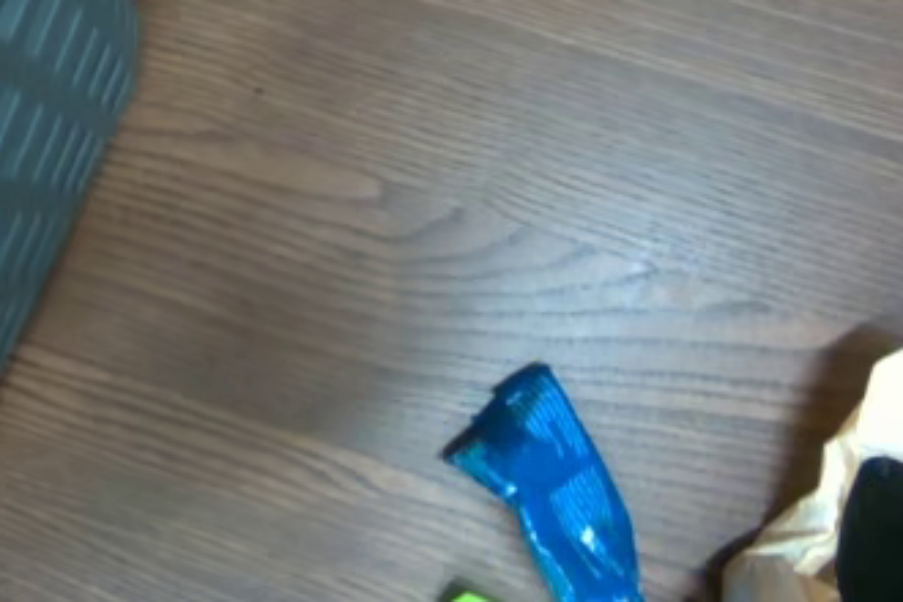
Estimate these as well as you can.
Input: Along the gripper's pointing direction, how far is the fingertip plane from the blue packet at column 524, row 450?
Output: 22.1 centimetres
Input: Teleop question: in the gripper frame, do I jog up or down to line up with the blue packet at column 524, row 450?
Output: down
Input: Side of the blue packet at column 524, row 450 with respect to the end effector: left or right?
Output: right
